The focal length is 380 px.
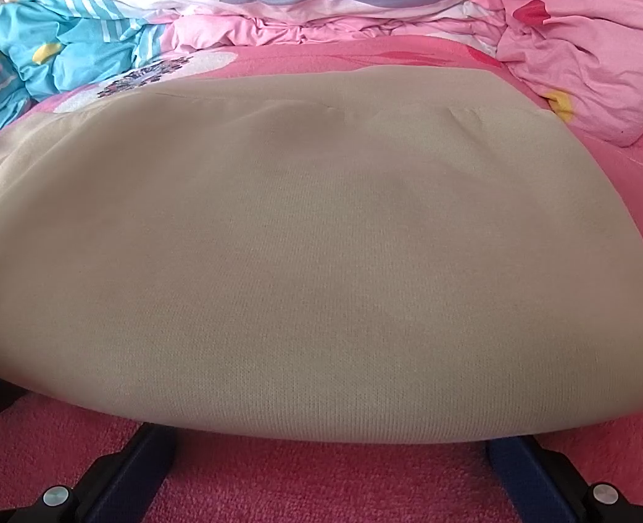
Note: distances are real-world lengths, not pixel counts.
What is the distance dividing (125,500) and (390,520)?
0.075 m

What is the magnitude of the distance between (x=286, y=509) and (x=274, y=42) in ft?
1.760

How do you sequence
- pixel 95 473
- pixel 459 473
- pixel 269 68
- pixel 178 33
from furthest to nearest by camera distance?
pixel 178 33
pixel 269 68
pixel 459 473
pixel 95 473

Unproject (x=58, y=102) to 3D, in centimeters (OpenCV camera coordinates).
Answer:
(-37.4, -24.2, 41.6)

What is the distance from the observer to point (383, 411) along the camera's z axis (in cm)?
7.9

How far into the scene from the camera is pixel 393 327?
3.55 inches

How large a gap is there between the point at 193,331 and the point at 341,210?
6.0cm

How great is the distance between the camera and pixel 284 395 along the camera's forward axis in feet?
0.268

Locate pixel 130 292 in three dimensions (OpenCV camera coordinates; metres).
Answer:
(-0.058, 0.008, 0.105)

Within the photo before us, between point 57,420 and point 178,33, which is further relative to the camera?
point 178,33

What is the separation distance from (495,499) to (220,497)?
0.085 meters

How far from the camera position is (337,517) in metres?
0.092

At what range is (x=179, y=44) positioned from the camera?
45.6 centimetres

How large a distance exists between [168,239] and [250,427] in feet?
0.230

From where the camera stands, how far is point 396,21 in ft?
1.354

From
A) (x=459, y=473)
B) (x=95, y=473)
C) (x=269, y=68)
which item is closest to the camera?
(x=95, y=473)

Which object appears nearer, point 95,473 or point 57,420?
point 95,473

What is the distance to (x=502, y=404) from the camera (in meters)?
0.078

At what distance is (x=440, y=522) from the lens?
89 mm

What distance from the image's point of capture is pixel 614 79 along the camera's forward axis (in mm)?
233

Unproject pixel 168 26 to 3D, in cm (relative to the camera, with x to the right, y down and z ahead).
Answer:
(-22.3, -35.2, 45.2)

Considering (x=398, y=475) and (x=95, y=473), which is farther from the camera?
(x=398, y=475)
